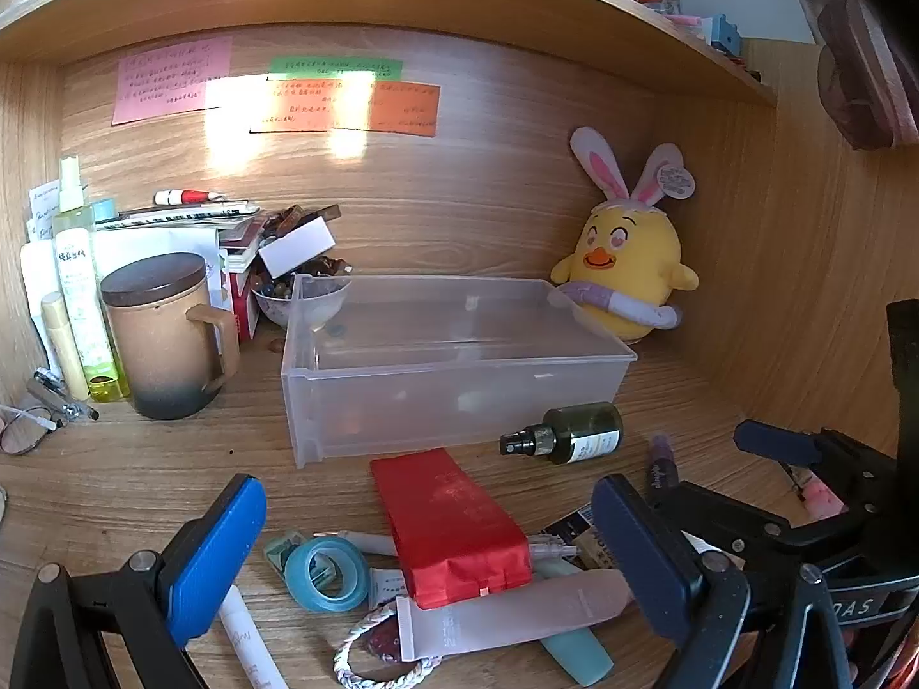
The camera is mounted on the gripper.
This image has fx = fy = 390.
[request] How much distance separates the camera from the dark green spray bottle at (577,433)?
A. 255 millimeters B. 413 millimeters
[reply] A
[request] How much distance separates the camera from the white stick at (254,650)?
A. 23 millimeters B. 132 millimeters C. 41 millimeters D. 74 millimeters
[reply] B
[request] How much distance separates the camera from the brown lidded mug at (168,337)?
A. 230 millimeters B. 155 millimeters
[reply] A
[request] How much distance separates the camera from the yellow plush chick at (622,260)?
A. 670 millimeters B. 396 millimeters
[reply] B
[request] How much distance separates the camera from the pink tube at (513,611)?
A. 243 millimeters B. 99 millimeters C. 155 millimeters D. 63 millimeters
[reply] C
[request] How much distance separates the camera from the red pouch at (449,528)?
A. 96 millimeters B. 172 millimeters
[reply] B
